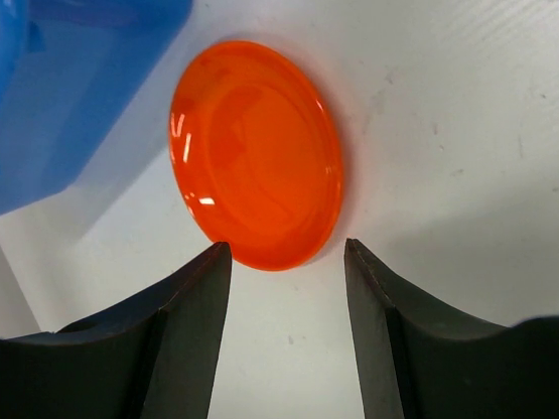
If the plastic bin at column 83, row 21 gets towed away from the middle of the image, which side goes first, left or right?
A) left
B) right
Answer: A
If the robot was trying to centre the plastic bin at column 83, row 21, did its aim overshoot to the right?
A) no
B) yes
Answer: B
